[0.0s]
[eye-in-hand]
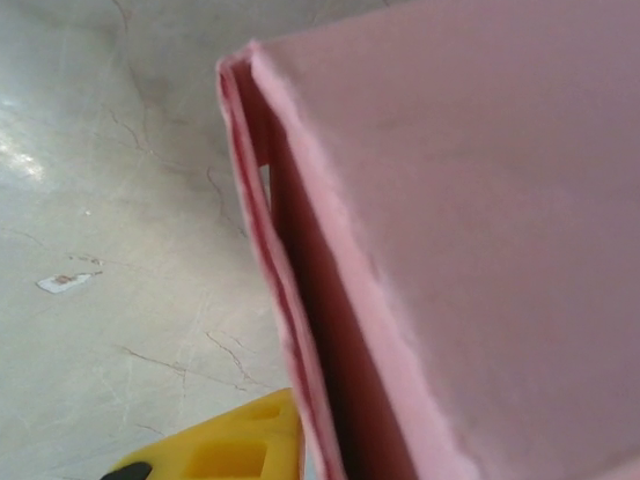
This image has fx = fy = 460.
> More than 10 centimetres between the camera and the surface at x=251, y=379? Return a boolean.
True
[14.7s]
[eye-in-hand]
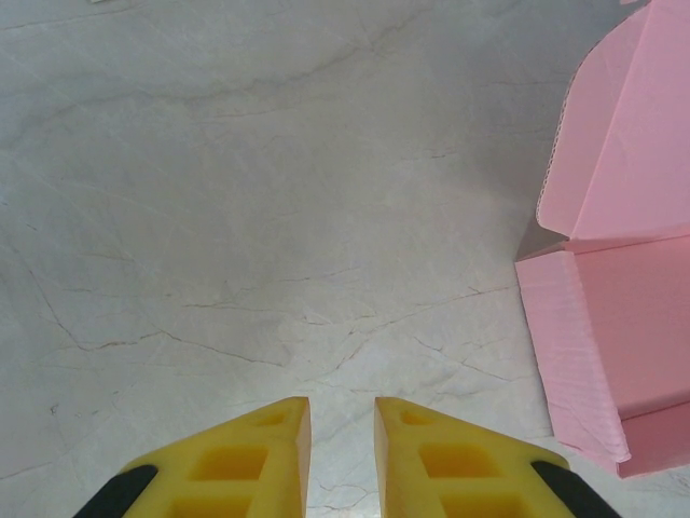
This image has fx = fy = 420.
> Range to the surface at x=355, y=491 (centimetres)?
20.8 centimetres.
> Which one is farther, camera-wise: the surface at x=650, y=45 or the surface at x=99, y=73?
The surface at x=99, y=73.
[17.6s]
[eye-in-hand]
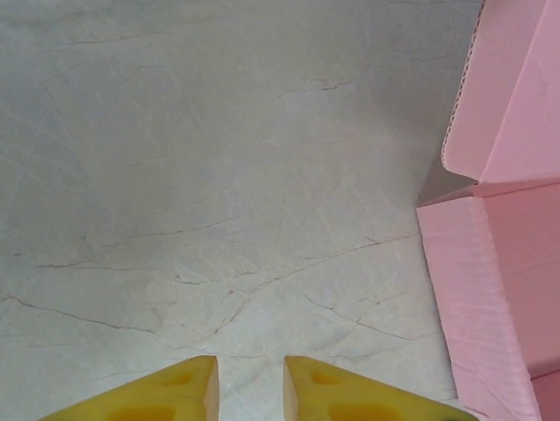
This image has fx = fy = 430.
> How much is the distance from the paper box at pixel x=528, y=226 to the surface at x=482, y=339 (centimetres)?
8.2 centimetres.
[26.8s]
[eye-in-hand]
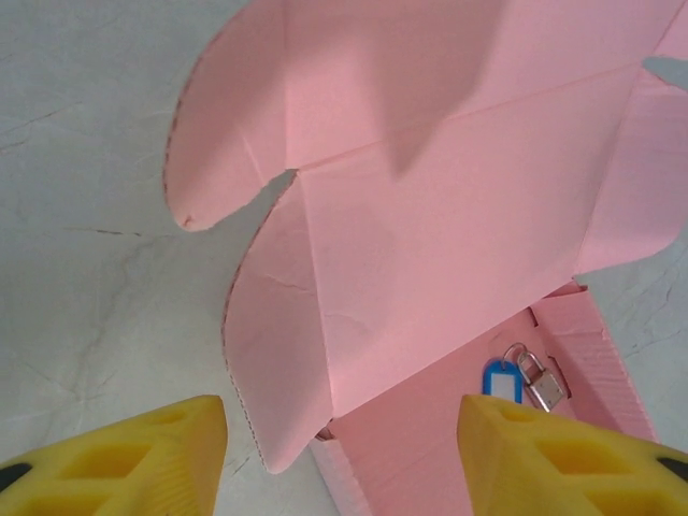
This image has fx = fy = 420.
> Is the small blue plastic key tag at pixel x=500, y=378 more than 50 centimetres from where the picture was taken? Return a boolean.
False
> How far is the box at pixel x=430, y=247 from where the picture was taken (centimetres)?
13.6 centimetres.
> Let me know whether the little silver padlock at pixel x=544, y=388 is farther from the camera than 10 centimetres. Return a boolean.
True
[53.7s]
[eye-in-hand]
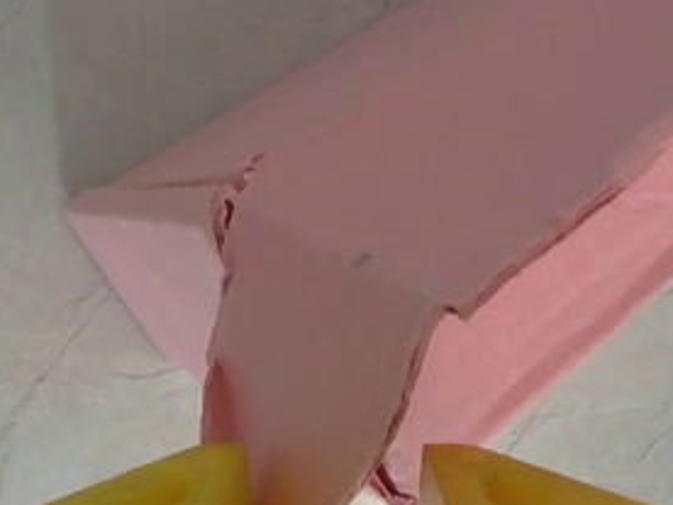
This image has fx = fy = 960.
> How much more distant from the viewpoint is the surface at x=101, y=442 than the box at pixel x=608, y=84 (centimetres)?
11.4 centimetres.
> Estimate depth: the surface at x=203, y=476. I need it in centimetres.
8.4 centimetres.
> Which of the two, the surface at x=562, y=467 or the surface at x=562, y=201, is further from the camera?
The surface at x=562, y=467.
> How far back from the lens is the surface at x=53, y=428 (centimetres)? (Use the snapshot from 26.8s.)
16.1 centimetres.
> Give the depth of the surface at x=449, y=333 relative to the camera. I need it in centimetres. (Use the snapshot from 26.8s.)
17.2 centimetres.
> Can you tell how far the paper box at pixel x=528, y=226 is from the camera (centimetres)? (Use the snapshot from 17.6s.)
24.3 centimetres.
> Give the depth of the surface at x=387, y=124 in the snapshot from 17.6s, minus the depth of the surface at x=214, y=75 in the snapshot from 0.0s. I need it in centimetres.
15.3 centimetres.
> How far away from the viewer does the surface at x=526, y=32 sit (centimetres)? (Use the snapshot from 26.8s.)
11.1 centimetres.
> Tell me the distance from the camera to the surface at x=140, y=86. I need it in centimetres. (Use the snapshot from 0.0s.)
6.9 centimetres.
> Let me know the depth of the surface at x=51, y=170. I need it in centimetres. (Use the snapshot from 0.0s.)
7.4 centimetres.
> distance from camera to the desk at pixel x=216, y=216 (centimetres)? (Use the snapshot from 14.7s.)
21.1 centimetres.
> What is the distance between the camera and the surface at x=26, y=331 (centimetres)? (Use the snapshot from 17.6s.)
16.7 centimetres.
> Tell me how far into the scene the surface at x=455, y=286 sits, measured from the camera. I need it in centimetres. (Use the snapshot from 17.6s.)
20.6 centimetres.
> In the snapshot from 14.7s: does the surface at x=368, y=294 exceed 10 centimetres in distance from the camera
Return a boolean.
True
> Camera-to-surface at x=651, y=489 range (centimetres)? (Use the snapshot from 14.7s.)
24.2 centimetres.
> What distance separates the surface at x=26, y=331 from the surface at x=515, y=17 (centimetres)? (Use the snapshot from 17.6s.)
21.1 centimetres.
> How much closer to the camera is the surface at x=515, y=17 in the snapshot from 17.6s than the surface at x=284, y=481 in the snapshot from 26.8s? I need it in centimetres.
4.1 centimetres.
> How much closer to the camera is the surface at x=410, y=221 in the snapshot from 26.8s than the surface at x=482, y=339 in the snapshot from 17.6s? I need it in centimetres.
7.1 centimetres.
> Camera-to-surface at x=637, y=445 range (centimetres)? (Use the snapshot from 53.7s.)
25.7 centimetres.
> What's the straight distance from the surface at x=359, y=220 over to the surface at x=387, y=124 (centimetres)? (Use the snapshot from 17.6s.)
5.2 centimetres.
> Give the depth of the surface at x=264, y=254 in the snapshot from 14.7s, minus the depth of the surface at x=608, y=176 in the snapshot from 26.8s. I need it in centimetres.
3.8 centimetres.
